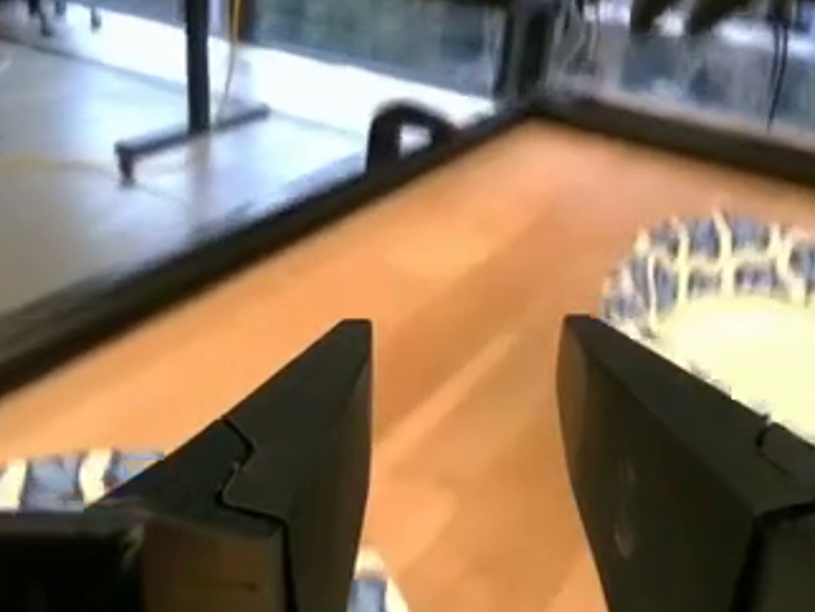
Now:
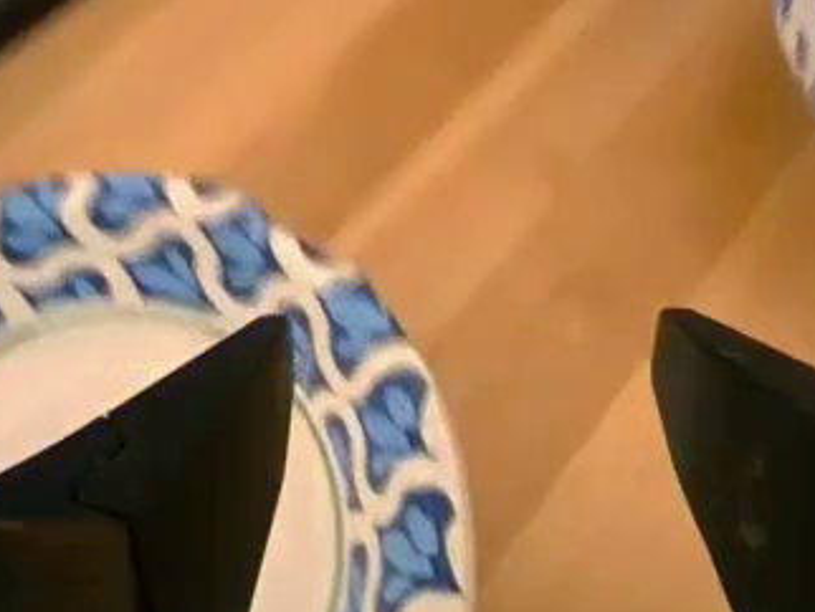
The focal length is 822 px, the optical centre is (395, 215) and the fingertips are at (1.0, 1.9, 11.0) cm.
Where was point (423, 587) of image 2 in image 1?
out of view
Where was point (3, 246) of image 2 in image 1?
[25, 499]
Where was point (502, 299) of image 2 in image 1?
[427, 571]
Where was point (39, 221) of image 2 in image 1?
[59, 479]
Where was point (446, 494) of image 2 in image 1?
out of view
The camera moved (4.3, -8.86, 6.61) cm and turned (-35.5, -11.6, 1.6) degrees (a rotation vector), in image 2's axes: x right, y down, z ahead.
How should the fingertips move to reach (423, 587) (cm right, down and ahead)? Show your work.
Match in image 1: out of view, so can't triangulate
Depth: about 17.0 cm
Right of the camera = (x - centre x) * depth / focal length = (423 - 395) * 17.0 / 822 = 0.6 cm
Down from the camera = (y - centre y) * depth / focal length = (587 - 215) * 17.0 / 822 = 7.7 cm
Offset = (right, down, depth) - fingertips = (0.6, 7.7, 17.0) - (1.0, 1.9, 11.0) = (-0.4, 5.8, 6.0) cm
Between the fingers? no
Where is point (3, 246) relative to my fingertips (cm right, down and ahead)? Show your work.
Match in image 1: (25, 499)
Lens distortion: small
Corrected for the turn = (25, 499) rotated by (35.5, 11.6, -1.6) degrees = (219, -23)
Disparity in y = -23 - 246 = -269 px
Pixels from centre = -23 - 215 = -238 px
Depth = (focal length * move down - pixels from centre * move ahead) / disparity = (822 * (-8.86) - (-238) * 6.61) / (-269) = (-7282.92 - (-1573.18)) / (-269) = -5709.74 / (-269) = 21.2 cm
Right of the camera = (x - centre x) * depth / focal length = (3 - 395) * 21.2 / 822 = -10.1 cm
Down from the camera = (y - centre y) * depth / focal length = (246 - 215) * 21.2 / 822 = 0.8 cm
Offset = (right, down, depth) - fingertips = (-10.1, 0.8, 21.2) - (1.0, 1.9, 11.0) = (-11.1, -1.1, 10.2) cm
Between the fingers? no
